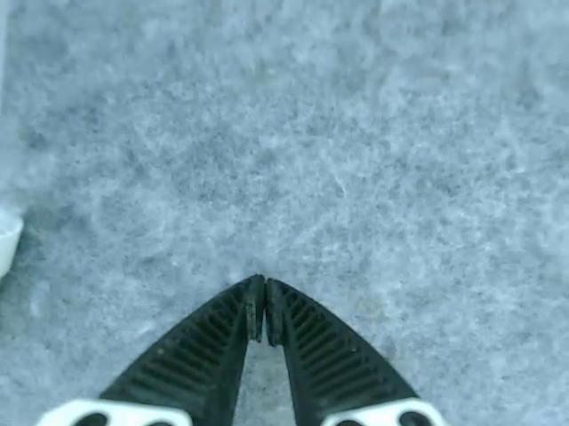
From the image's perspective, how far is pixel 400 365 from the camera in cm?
13.0

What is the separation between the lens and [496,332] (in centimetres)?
12.5

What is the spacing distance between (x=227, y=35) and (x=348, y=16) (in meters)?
0.032

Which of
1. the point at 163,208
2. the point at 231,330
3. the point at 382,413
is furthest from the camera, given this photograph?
the point at 163,208

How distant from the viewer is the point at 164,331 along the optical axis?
13.1cm

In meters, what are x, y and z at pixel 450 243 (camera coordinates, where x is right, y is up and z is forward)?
(0.046, -0.009, 0.118)

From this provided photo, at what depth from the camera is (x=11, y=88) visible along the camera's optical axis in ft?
0.376

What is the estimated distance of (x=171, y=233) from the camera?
0.402 feet

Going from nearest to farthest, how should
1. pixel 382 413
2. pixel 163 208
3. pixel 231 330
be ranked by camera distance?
pixel 382 413 < pixel 231 330 < pixel 163 208

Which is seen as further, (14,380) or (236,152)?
(14,380)

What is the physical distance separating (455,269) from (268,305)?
57 millimetres

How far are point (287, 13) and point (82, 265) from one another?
0.097 metres

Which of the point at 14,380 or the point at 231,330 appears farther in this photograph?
the point at 14,380

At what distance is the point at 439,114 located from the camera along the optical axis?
11.0 cm

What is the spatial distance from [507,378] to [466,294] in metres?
0.033

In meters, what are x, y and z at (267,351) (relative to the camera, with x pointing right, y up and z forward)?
(-0.009, -0.045, 0.131)

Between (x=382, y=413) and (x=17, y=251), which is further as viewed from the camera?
(x=17, y=251)

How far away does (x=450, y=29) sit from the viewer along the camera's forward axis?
10.5 centimetres

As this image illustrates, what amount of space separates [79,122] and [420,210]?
102mm

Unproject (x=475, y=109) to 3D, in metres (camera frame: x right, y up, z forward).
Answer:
(0.049, 0.028, 0.109)

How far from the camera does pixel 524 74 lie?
106 millimetres

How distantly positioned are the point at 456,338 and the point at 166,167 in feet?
0.339

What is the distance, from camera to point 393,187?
0.115 m
